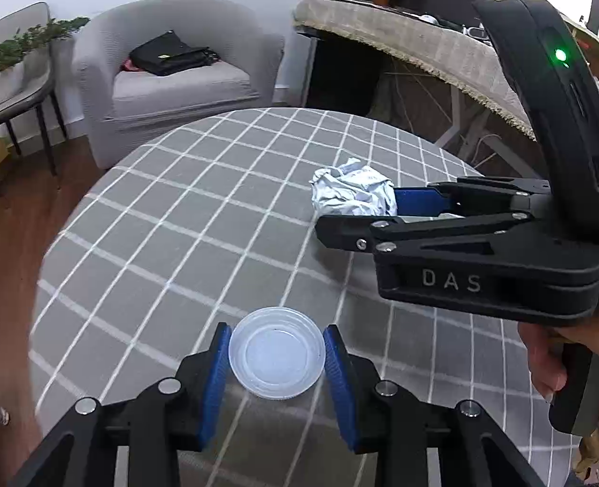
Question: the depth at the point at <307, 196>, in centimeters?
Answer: 22.6cm

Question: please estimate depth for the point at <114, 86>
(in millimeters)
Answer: 741mm

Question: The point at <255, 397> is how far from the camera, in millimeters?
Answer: 122mm

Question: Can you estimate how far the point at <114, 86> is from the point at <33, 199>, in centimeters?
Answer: 59.7cm

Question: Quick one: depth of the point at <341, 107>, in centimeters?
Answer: 152.5cm

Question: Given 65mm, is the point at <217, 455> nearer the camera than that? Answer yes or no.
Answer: no

